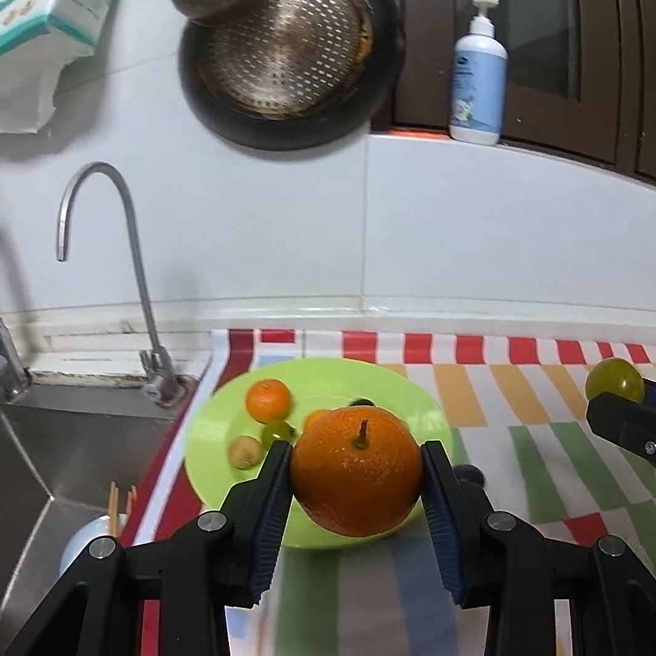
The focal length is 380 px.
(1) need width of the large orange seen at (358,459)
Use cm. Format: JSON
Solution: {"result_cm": 3.6}
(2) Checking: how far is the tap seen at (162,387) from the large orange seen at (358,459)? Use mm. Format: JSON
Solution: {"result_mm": 329}
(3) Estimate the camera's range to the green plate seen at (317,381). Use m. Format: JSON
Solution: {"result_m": 0.376}
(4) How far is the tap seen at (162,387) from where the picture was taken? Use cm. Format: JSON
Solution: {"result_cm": 35.5}
